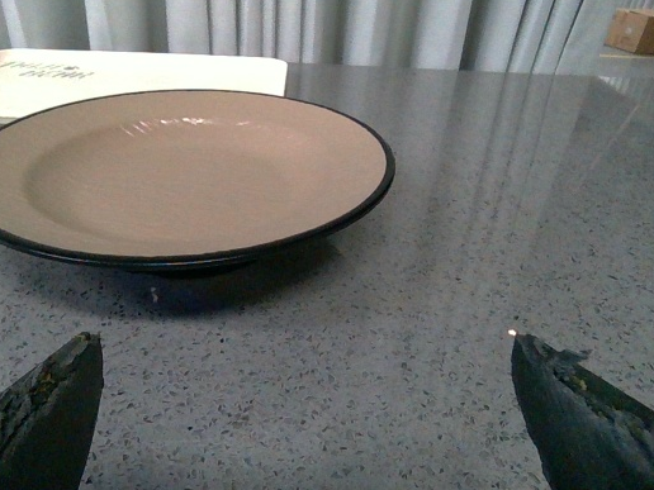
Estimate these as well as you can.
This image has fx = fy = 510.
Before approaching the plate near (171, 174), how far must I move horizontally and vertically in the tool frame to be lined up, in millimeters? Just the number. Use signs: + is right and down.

[-61, 56]

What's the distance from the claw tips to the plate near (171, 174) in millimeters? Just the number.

233

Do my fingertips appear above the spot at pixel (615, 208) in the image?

no

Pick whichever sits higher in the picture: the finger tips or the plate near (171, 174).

the plate near (171, 174)

